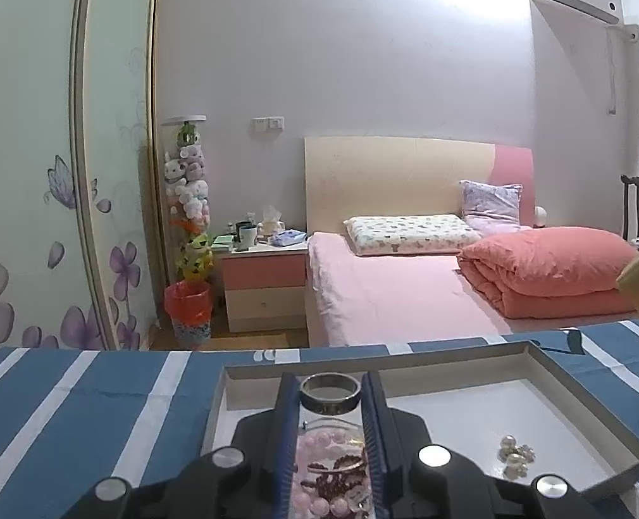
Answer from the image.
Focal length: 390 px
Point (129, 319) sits one hundred sixty-eight centimetres from the camera.
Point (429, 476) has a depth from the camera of seven centimetres.
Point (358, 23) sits two hundred one centimetres from the camera.
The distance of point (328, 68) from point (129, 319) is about one hundred seventy-two centimetres.
